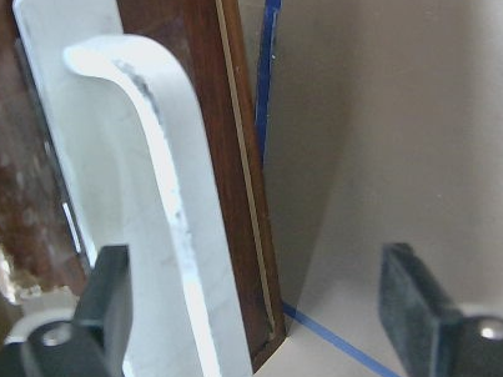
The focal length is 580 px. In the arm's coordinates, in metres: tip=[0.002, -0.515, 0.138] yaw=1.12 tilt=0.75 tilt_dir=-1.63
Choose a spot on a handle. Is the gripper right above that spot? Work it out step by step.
Handle: at (160, 187)
Spot straight below the gripper: (255, 264)
Gap right in the picture: about -0.013 m
Gap up in the picture: about 0.030 m
Picture right, in the arm's axes = (cos(yaw), sin(yaw)) = (cos(1.12), sin(1.12)) = (0.436, 0.900)
Picture up, in the arm's axes = (-sin(yaw), cos(yaw)) = (-0.900, 0.436)
Move = gap right * picture right + gap up * picture up = -0.013 * (0.436, 0.900) + 0.030 * (-0.900, 0.436) = (-0.033, 0.001) m
Target = tip + move = (0.002, -0.515) + (-0.033, 0.001) = (-0.031, -0.514) m
Distance to move = sqrt((-0.033)^2 + 0.001^2) = 0.033 m
Lined up (within 0.02 m)? 0.033 >= 0.02, so no
